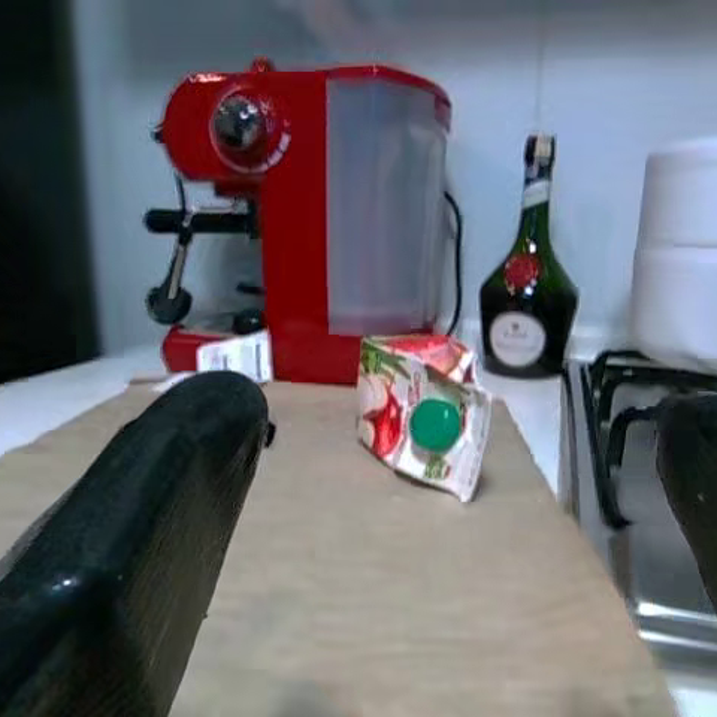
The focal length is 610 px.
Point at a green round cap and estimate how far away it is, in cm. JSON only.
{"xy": [423, 416], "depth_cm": 34.3}
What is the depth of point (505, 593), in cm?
24.0
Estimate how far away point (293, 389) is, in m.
0.542
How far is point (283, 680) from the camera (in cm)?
18.9
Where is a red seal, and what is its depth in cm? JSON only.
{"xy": [528, 268], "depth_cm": 60.4}
